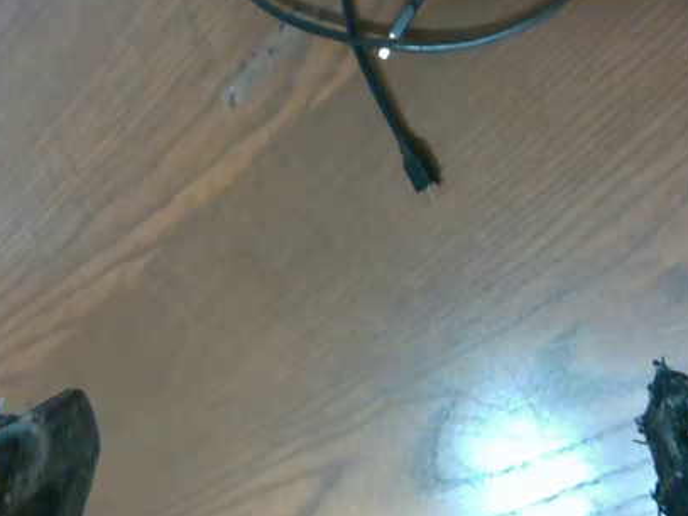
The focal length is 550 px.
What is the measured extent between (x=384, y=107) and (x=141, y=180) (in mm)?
181

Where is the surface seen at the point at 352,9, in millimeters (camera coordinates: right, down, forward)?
(5, -141, 305)

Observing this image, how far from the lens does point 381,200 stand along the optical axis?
12.36 inches

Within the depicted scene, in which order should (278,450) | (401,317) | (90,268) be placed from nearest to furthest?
(401,317) < (278,450) < (90,268)

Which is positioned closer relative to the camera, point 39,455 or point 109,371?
point 39,455

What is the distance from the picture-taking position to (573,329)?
0.928 feet

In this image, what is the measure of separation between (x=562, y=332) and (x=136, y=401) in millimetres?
296

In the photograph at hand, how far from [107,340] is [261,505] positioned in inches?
6.33

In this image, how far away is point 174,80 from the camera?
35.8 centimetres

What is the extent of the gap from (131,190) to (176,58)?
0.313 ft

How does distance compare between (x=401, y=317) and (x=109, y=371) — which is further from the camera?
(x=109, y=371)

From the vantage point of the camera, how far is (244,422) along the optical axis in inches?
14.46

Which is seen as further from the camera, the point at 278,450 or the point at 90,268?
the point at 90,268

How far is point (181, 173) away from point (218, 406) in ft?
0.52

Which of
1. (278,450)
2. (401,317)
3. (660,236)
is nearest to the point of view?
(660,236)

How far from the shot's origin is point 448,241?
30.2cm

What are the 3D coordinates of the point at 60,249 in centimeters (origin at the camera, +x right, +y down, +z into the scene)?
(-21.3, -0.7, 41.4)

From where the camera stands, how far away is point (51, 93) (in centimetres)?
40.1

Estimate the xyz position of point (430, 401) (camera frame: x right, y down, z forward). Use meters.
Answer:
(0.050, 0.082, 0.317)

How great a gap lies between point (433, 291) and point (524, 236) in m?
0.06

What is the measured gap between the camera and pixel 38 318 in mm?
431

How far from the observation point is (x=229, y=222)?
354mm

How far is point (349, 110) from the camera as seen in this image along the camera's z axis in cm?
31.5
